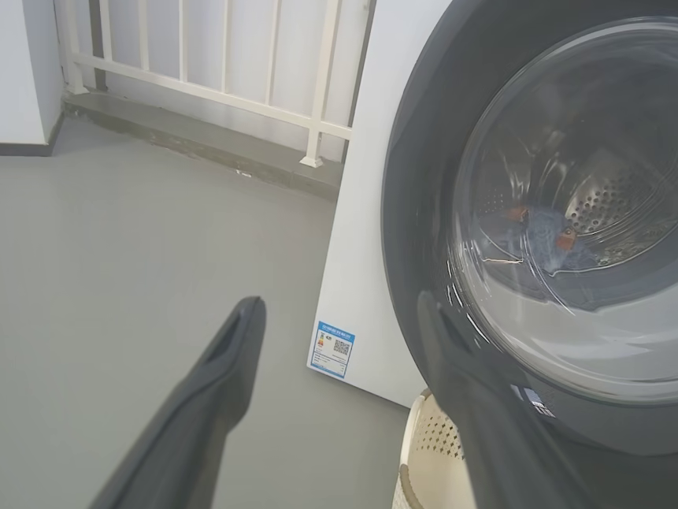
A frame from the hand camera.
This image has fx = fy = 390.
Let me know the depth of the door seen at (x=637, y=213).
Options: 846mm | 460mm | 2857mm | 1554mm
460mm
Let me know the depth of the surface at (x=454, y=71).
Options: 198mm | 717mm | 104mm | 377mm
377mm
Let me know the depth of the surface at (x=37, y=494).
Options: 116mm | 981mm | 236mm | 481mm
481mm
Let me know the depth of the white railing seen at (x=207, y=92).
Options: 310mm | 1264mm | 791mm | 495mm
1264mm
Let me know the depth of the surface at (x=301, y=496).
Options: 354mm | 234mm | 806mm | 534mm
534mm
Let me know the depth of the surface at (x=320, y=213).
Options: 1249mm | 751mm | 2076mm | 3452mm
1249mm
